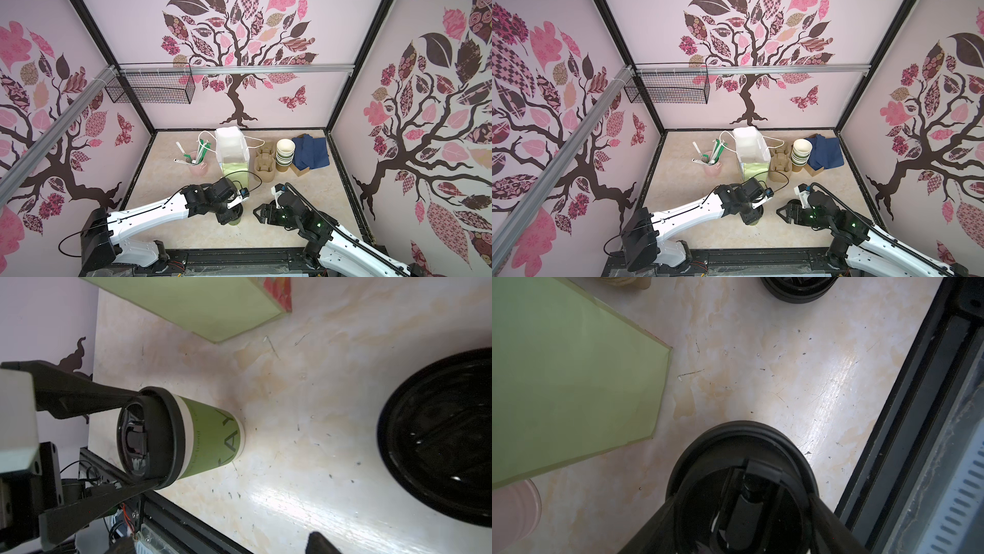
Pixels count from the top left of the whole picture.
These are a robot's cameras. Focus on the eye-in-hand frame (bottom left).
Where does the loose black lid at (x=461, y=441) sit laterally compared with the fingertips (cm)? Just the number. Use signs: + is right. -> 15.1
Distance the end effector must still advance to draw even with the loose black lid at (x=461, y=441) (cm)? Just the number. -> 4.9
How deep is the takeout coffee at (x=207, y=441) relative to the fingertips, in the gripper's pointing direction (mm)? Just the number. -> 107
